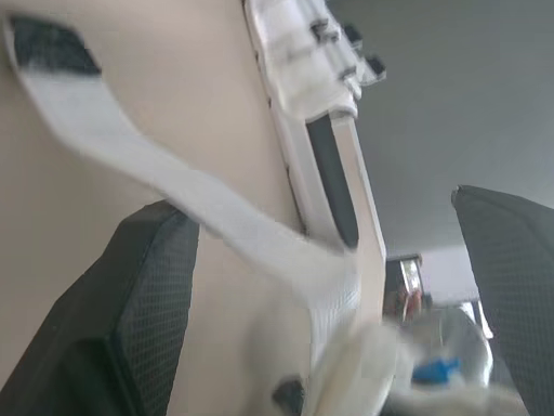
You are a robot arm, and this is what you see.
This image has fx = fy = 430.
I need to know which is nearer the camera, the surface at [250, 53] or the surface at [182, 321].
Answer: Should be the surface at [182, 321].
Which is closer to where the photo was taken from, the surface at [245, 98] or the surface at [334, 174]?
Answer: The surface at [245, 98] is closest.
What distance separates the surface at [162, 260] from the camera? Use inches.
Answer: Roughly 3.0 inches.
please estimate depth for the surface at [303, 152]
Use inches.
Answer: Approximately 12.5 inches.
